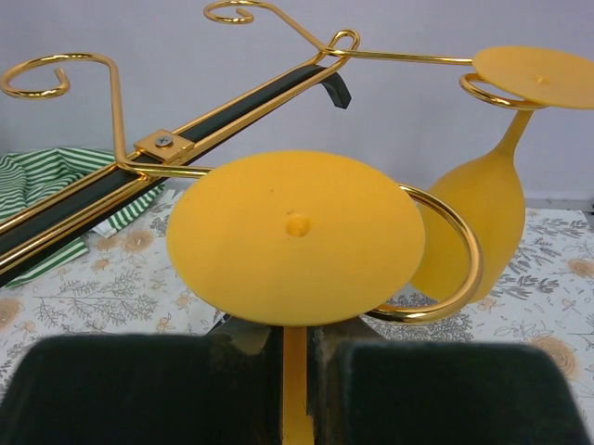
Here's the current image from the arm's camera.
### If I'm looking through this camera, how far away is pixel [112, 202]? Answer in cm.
13.4 centimetres

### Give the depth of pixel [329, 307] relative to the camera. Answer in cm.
8.1 centimetres

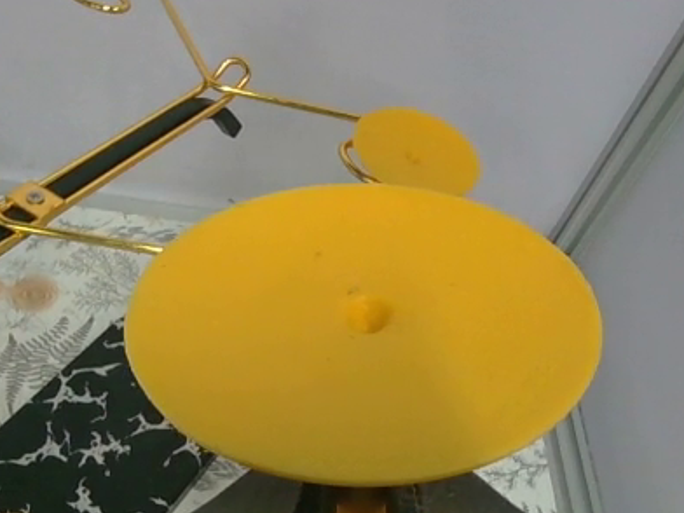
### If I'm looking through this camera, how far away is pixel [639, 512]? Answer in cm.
56.3 centimetres

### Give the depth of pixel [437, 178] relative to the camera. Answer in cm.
38.0 centimetres

